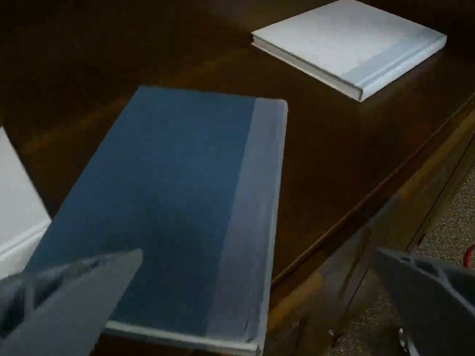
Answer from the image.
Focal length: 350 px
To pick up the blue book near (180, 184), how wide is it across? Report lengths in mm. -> It measures about 162 millimeters.
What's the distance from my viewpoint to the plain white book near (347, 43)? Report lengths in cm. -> 48.3 centimeters or so.
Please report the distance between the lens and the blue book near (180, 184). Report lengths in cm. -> Roughly 27.5 centimeters.
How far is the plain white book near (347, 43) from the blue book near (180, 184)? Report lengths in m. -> Estimated: 0.336 meters.
